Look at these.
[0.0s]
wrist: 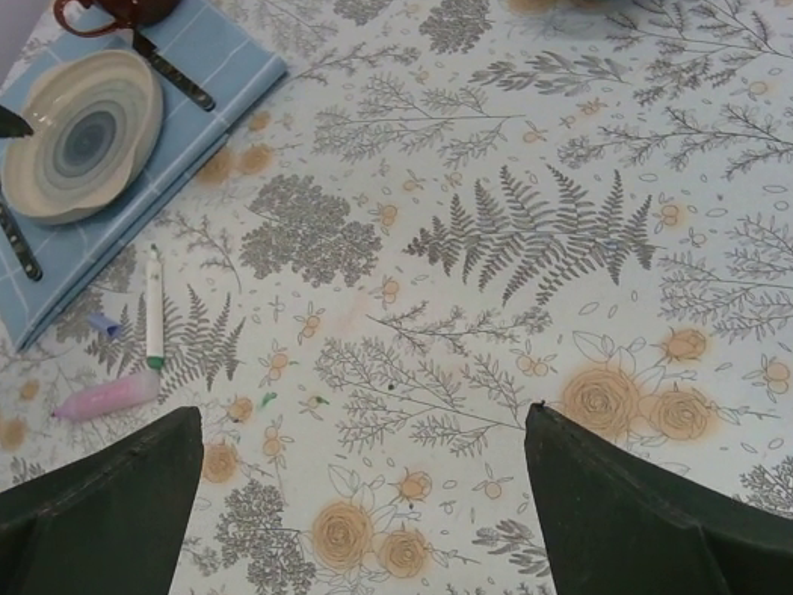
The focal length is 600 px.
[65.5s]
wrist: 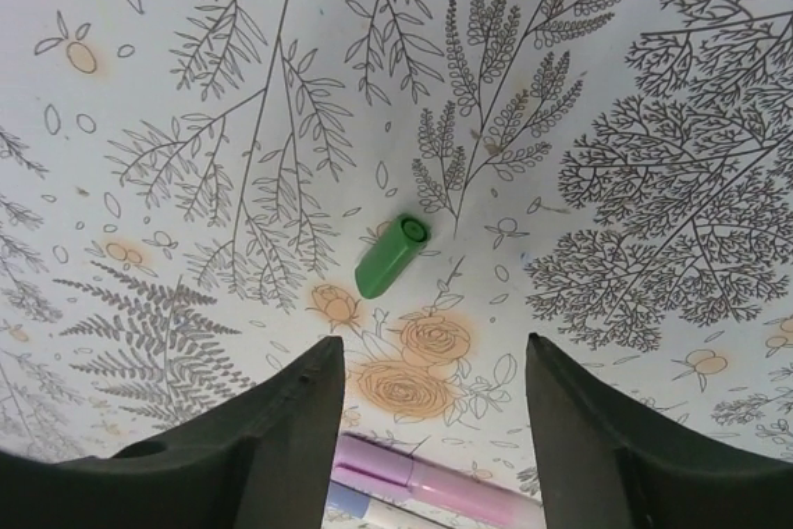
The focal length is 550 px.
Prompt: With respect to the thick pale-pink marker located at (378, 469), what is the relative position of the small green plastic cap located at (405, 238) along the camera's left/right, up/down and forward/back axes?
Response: right by 2.0 cm, then up by 10.5 cm, then back by 10.1 cm

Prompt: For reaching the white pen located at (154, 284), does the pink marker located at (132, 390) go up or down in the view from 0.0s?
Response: up

